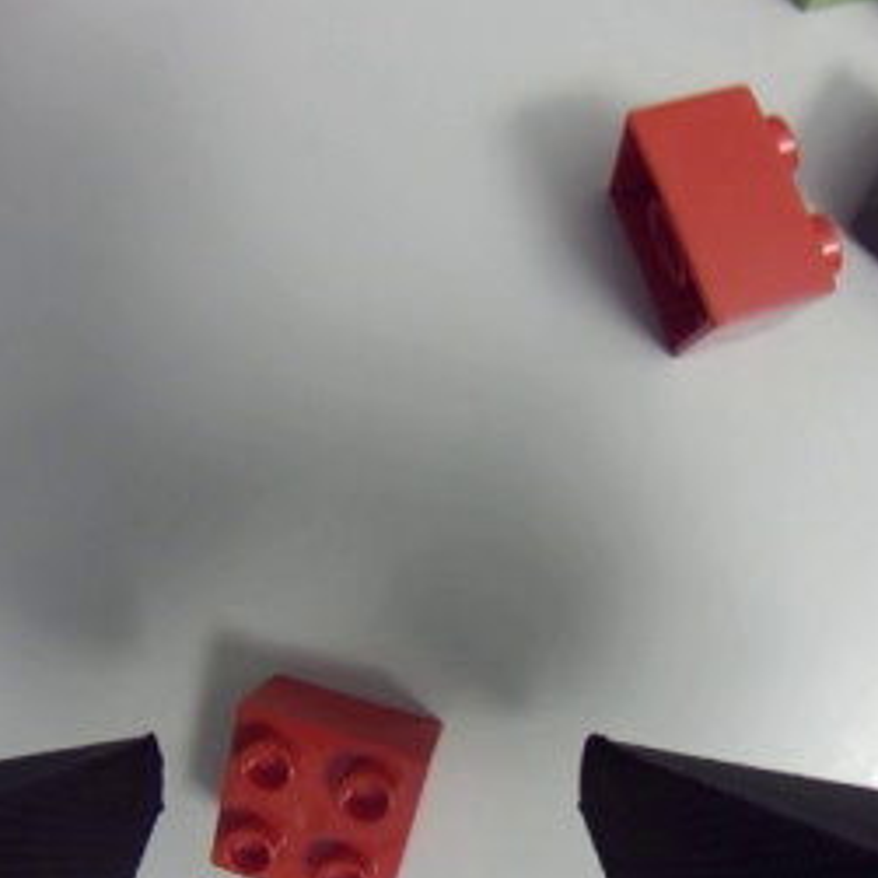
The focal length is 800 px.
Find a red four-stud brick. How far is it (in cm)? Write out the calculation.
Pixel: (327, 795)
Edge pixels: (220, 766), (415, 821)
Span in pixels = √((415 − 220)² + (821 − 766)²) = 203 px
Physical span ≈ 3.3 cm
Depth = focal length × physical span ÷ span in pixels = 800 × 3.3 ÷ 203 = 13.0 cm
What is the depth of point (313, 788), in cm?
12.2
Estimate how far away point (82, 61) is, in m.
0.136
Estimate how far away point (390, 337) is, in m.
0.131
